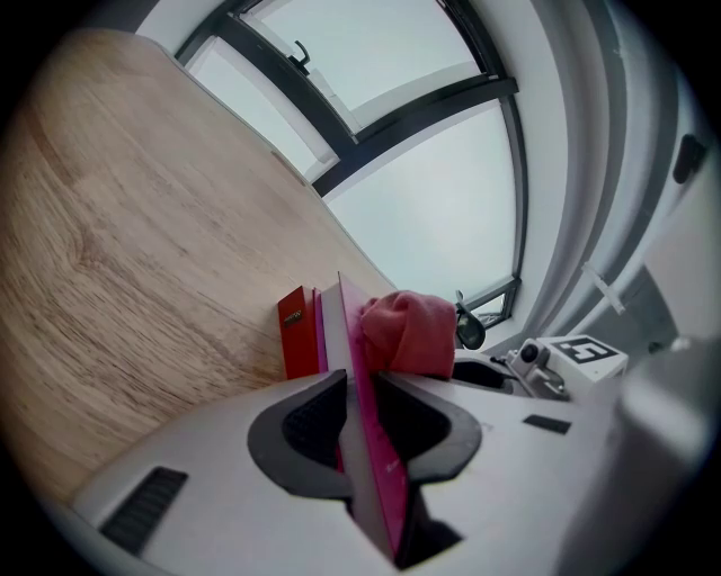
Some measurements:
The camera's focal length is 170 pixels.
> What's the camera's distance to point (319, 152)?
24.0 inches.
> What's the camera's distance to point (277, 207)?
9.2 inches.
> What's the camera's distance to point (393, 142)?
21.9 inches.
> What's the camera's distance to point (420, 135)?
23.4 inches.
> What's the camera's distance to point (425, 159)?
27.4 inches.
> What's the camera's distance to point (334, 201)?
32.1 inches.
